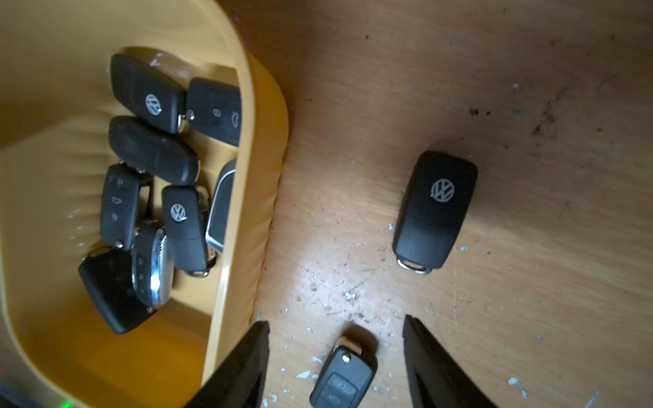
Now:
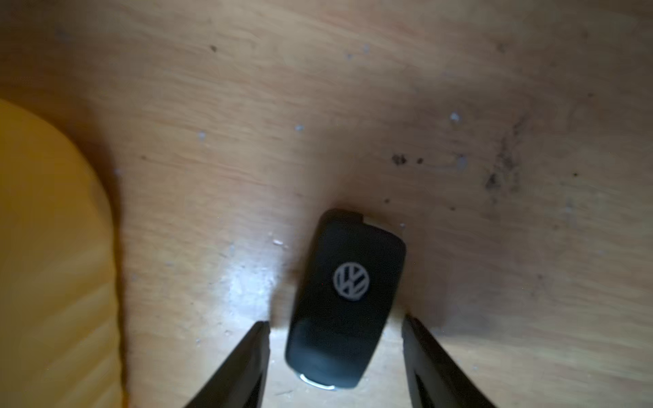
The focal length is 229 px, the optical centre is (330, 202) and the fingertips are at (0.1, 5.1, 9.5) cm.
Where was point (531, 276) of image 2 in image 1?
[560, 201]
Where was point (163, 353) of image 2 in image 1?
[292, 231]
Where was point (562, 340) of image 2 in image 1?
[580, 253]
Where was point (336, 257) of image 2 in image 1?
[433, 175]
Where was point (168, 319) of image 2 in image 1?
[300, 207]
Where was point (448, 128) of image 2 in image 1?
[510, 92]
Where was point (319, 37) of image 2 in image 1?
[433, 32]
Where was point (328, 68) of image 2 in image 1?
[435, 51]
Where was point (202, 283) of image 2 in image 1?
[328, 184]
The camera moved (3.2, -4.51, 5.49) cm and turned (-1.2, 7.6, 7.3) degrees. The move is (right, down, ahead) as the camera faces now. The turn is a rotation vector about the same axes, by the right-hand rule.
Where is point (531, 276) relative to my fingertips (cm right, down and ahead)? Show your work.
In image 1: (560, 201)
Lens distortion: small
Without the rotation = (560, 201) rotated by (1.2, -7.6, -7.3) degrees = (504, 172)
Shift in y = 172 - 276 = -104 px
Pixels from centre = 172 - 202 = -30 px
Depth = (focal length * move down - pixels from centre * move ahead) / shift = (229 * (-4.51) - (-30) * 5.49) / (-104) = (-1032.79 - (-164.7)) / (-104) = -868.09 / (-104) = 8.3 cm
Right of the camera ≈ 7.3 cm
Down from the camera ≈ 2.5 cm
From the fingertips = (right, down, depth) - fingertips = (7.3, 2.5, 8.3) - (0.1, 5.1, 9.5) = (7.2, -2.6, -1.2) cm
Between the fingers? no
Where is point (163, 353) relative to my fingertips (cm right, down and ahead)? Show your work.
In image 1: (292, 231)
Lens distortion: small
Without the rotation = (292, 231) rotated by (1.2, -7.6, -7.3) degrees = (264, 234)
Shift in y = 234 - 353 = -119 px
Pixels from centre = 234 - 202 = 32 px
Depth = (focal length * move down - pixels from centre * move ahead) / shift = (229 * (-4.51) - 32 * 5.49) / (-119) = (-1032.79 - 175.68) / (-119) = -1208.47 / (-119) = 10.2 cm
Right of the camera ≈ -7.5 cm
Down from the camera ≈ 6.3 cm
From the fingertips = (right, down, depth) - fingertips = (-7.5, 6.3, 10.2) - (0.1, 5.1, 9.5) = (-7.6, 1.2, 0.7) cm
Between the fingers? no
